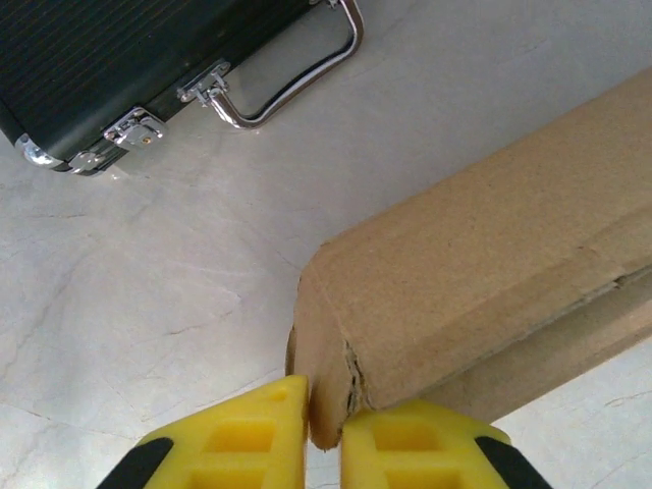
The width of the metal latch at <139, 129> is three centimetres.
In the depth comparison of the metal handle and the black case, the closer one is the black case.
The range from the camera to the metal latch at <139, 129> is twenty-two centimetres.
